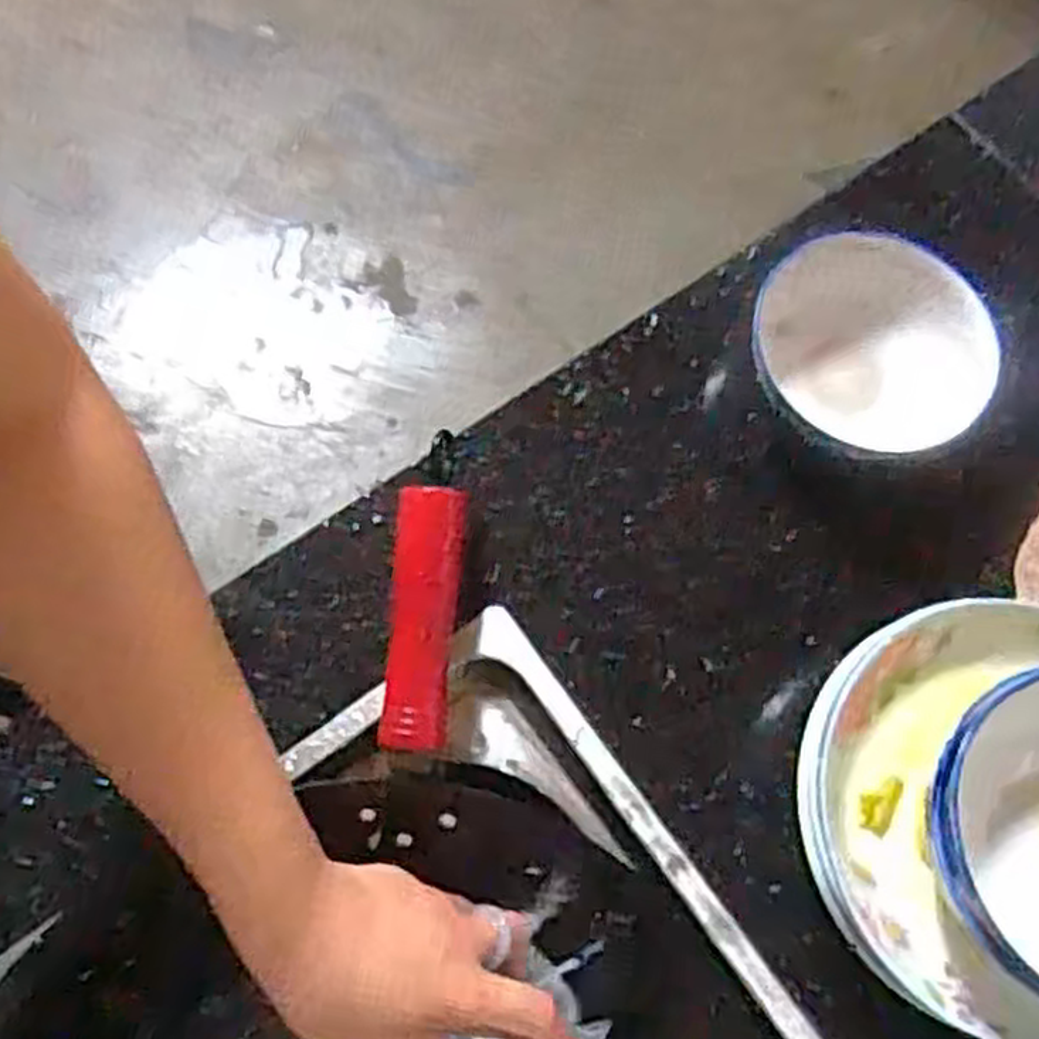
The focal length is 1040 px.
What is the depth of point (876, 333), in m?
0.527
